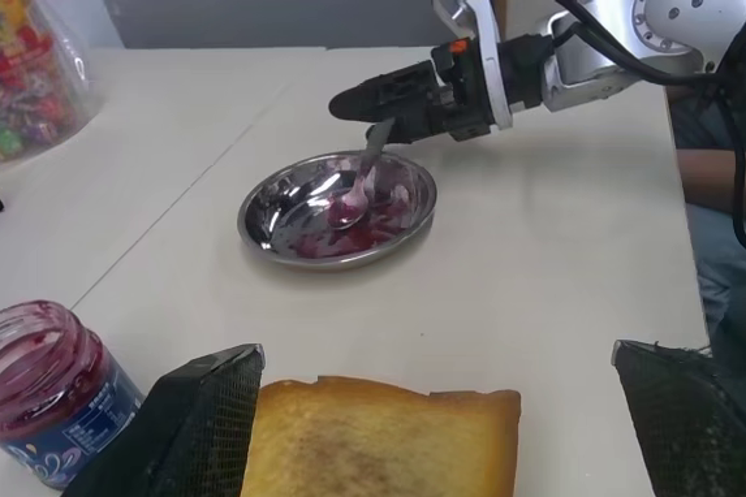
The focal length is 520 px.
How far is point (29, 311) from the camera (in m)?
0.221
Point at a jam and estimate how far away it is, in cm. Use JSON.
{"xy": [57, 397], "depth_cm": 20.6}
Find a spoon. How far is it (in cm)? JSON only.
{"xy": [348, 211], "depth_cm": 38.1}
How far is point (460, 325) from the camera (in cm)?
29.7
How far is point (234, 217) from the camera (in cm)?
40.5
